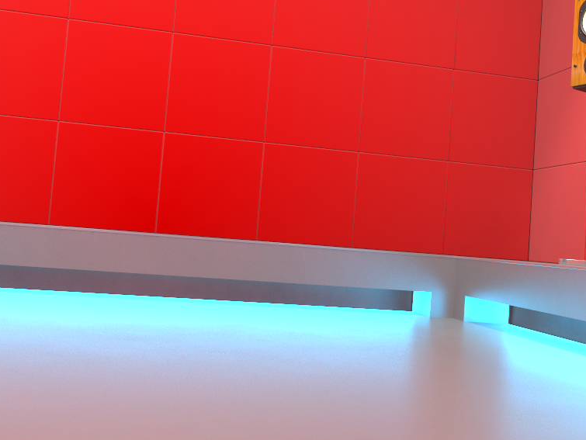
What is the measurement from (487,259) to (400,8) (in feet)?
5.50

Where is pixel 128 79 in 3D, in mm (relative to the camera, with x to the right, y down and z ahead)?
(-805, -687, 3347)

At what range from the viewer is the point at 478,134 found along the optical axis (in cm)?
371

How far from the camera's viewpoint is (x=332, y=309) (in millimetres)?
2802

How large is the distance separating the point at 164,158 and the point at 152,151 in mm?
65

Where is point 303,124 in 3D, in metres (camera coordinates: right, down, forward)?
(0.05, -0.49, 3.52)

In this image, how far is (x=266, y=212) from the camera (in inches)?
137

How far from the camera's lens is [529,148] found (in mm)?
3771

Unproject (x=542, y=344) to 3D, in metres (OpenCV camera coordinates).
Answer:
(0.78, 0.39, 2.18)

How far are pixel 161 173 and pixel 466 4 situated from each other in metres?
1.88

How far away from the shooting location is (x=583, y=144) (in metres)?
3.34

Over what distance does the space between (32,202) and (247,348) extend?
2.00 m

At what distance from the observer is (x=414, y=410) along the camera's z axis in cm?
114

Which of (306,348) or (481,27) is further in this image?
(481,27)

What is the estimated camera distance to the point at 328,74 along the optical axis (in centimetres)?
355

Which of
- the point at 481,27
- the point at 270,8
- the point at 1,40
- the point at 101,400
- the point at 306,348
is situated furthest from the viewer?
the point at 481,27

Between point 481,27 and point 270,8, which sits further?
point 481,27

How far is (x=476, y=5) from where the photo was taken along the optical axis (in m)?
3.72

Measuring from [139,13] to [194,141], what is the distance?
2.24 ft

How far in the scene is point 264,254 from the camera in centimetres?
266

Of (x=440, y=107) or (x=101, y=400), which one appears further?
(x=440, y=107)

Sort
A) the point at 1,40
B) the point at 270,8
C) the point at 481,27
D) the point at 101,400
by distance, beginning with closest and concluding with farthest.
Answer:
the point at 101,400
the point at 1,40
the point at 270,8
the point at 481,27

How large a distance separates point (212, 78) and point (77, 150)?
0.74m
